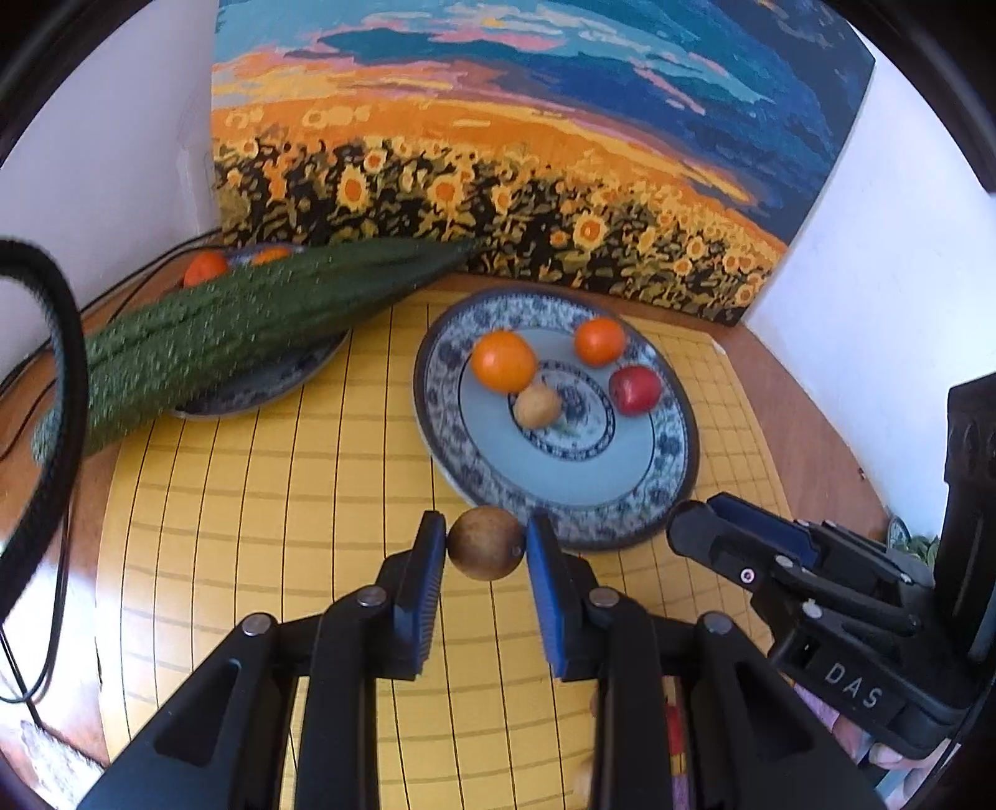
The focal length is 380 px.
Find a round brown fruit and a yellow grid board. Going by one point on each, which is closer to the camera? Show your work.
Round brown fruit: pixel (485, 541), depth ≈ 11.4 cm
Yellow grid board: pixel (278, 510), depth ≈ 15.8 cm
Comparison: 11.4 < 15.8
Closer: round brown fruit
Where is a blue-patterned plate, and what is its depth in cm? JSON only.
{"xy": [607, 473], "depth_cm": 20.2}
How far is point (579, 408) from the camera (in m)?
0.221
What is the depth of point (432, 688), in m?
0.134
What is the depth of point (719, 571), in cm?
10.9
